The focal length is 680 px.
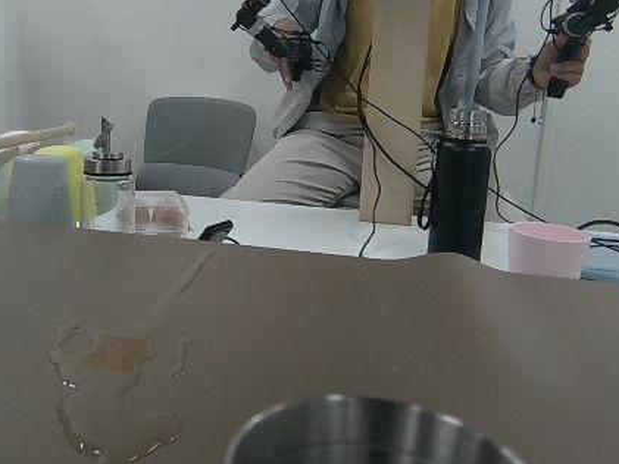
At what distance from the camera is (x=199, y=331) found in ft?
1.47

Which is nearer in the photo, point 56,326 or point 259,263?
point 56,326

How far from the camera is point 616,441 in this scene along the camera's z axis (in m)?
0.36

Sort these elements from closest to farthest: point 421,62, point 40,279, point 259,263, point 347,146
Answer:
point 40,279
point 259,263
point 421,62
point 347,146

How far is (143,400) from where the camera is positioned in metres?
0.35

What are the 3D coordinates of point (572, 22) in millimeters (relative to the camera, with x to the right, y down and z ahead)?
(453, -363, 1202)

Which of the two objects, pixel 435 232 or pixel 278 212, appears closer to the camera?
pixel 435 232

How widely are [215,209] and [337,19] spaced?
23.21 inches

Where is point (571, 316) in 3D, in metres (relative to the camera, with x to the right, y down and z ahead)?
(0.193, 0.062, 0.528)

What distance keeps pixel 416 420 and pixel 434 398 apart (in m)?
0.21

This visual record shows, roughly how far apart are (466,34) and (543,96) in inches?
9.26

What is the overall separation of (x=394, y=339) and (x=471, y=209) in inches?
19.60

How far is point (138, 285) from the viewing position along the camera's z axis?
523 mm

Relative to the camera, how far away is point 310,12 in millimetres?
1574

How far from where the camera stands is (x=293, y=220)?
120.9 centimetres

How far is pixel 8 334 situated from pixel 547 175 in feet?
7.66

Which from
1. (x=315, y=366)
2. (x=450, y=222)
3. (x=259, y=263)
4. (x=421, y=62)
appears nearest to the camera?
(x=315, y=366)

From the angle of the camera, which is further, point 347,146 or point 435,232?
point 347,146

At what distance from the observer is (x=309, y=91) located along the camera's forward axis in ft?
5.29

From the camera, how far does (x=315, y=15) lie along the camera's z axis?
5.165 feet

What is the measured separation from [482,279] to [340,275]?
0.12 meters

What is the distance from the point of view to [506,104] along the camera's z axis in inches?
60.96

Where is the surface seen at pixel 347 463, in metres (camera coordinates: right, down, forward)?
(0.010, 0.061, 0.186)
